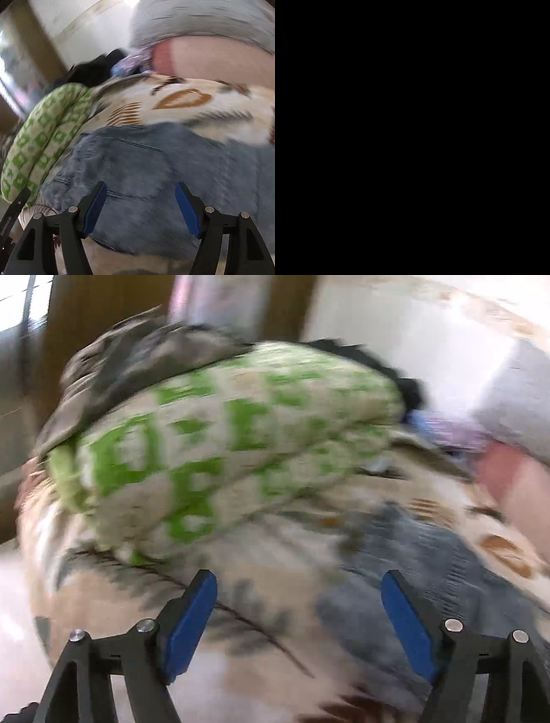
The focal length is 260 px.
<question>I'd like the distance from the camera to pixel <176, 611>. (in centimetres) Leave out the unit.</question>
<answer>7.7</answer>
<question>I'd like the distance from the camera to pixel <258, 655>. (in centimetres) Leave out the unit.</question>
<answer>15.8</answer>
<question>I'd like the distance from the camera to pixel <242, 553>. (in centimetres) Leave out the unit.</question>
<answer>23.0</answer>
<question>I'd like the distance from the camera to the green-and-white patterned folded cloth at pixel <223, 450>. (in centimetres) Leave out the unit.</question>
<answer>20.2</answer>
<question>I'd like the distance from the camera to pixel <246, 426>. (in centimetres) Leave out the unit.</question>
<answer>20.5</answer>
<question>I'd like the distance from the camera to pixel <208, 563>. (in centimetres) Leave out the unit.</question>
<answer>21.7</answer>
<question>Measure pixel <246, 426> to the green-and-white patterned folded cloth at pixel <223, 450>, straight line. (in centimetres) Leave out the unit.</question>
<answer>2.7</answer>
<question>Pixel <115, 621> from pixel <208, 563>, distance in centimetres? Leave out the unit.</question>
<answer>10.8</answer>
